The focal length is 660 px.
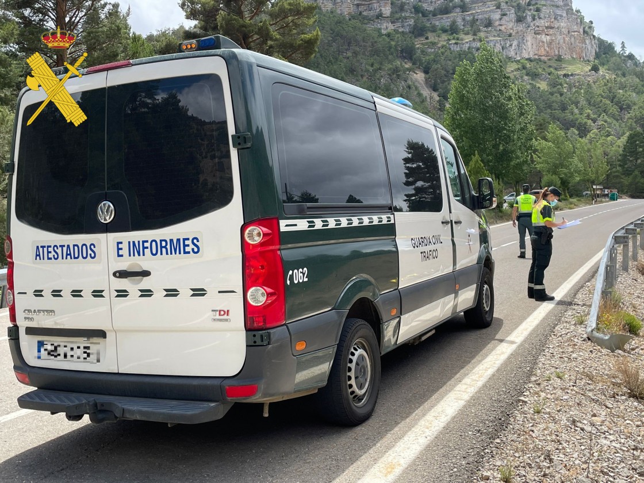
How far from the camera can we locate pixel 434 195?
6363 mm

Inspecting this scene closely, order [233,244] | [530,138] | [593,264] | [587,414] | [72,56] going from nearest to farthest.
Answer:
1. [233,244]
2. [587,414]
3. [593,264]
4. [72,56]
5. [530,138]

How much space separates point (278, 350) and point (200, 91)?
62.6 inches

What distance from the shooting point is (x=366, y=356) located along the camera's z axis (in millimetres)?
4777

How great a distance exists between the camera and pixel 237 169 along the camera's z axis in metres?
3.78

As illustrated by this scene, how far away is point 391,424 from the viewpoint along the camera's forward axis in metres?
4.64

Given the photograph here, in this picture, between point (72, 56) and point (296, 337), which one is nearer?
point (296, 337)

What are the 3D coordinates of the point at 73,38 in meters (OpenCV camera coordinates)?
(-8.43, -6.90, 22.27)

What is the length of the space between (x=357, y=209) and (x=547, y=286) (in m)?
7.68

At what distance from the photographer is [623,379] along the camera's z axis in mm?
5531

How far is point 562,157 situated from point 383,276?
7941 centimetres

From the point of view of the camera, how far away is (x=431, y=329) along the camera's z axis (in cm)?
632

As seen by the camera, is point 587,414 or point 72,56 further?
point 72,56

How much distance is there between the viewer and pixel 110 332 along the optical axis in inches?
161

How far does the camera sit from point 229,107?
3797 mm

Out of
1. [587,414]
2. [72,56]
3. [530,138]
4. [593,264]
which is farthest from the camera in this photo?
[530,138]

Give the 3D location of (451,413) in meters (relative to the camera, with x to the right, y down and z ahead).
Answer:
(0.94, 1.26, 4.79)

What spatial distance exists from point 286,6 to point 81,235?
89.2 ft

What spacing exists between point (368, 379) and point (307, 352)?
905 millimetres

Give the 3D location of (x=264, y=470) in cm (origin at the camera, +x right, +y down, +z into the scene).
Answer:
(-34, 135, 386)

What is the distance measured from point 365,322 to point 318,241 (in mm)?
900

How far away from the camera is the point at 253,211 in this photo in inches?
148

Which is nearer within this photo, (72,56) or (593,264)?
(593,264)
